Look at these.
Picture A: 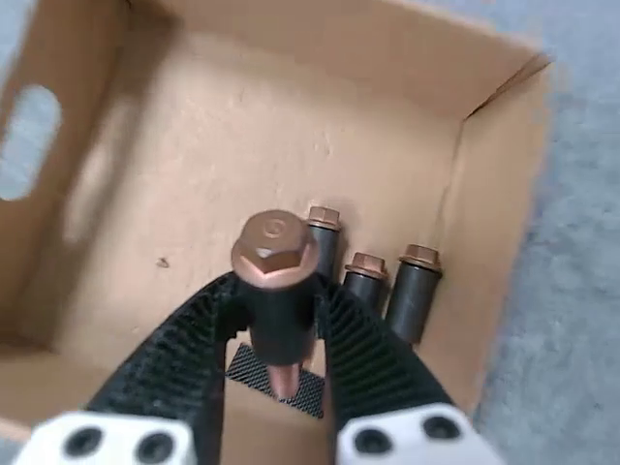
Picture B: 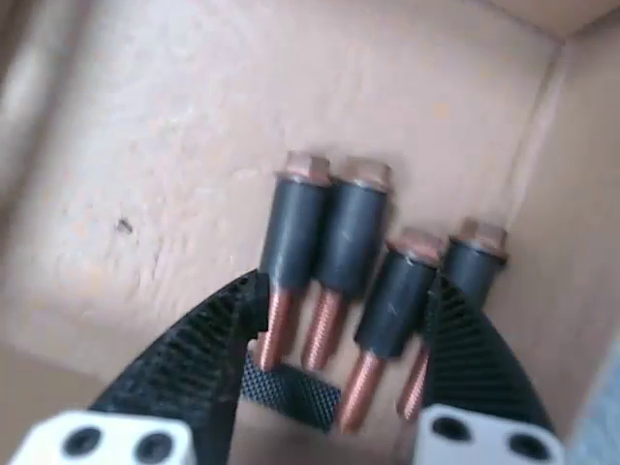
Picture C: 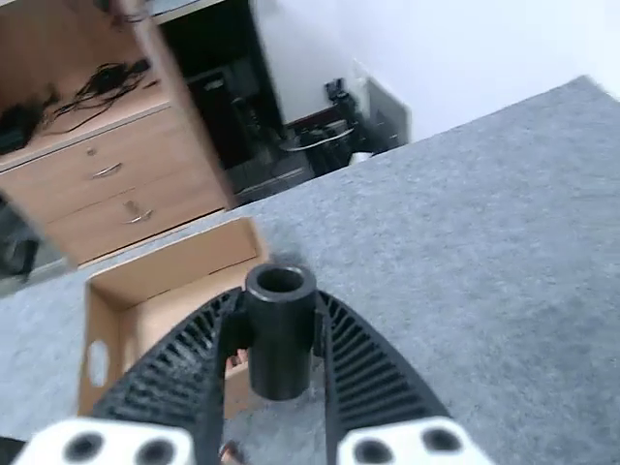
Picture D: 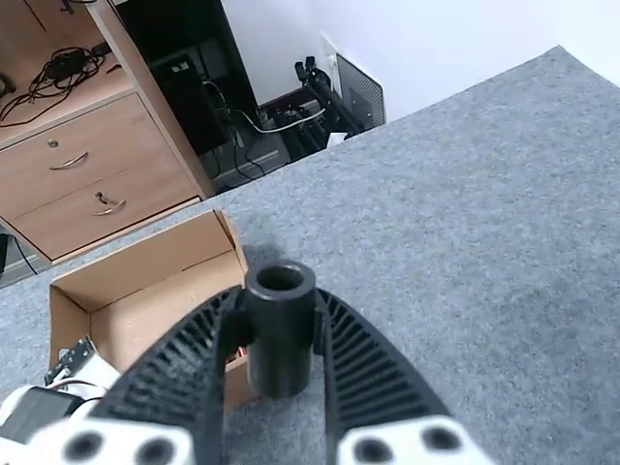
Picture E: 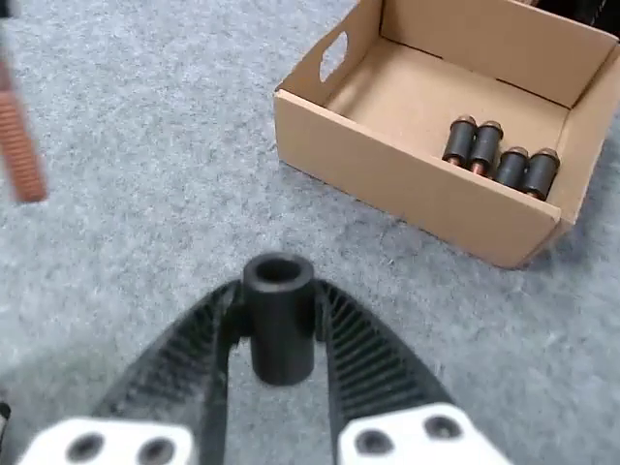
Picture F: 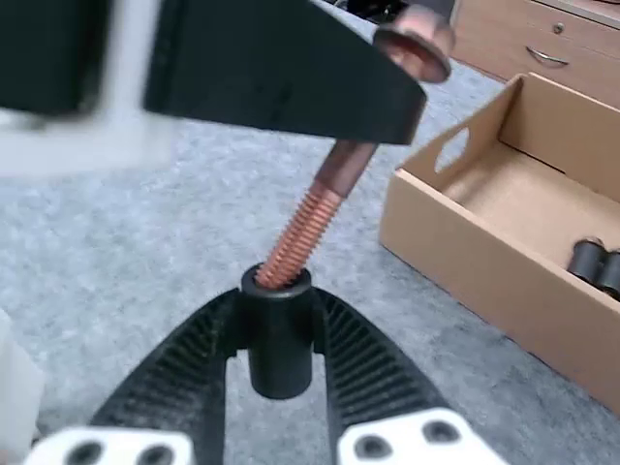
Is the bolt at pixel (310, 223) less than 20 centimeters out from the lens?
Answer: yes
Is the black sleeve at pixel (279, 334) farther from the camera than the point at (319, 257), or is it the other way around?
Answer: Of the black sleeve at pixel (279, 334) and the point at (319, 257), the one with the larger depth is the point at (319, 257).
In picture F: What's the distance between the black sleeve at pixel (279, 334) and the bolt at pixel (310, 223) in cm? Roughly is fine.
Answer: A string stretched from the black sleeve at pixel (279, 334) to the bolt at pixel (310, 223) would measure 3 centimeters.
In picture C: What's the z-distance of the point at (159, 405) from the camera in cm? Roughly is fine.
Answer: The distance between the camera and the point at (159, 405) comes out to 9 centimeters.
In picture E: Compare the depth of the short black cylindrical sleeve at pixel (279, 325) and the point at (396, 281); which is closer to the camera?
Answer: Of the short black cylindrical sleeve at pixel (279, 325) and the point at (396, 281), the camera is closer to the short black cylindrical sleeve at pixel (279, 325).
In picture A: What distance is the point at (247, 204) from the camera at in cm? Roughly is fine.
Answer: The camera sees the point at (247, 204) at a depth of 21 centimeters.
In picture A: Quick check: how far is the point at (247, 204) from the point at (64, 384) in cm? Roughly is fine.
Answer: A string stretched from the point at (247, 204) to the point at (64, 384) would measure 11 centimeters.
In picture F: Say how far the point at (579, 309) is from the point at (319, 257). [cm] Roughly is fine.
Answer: The vector from the point at (579, 309) to the point at (319, 257) has a length of 15 centimeters.
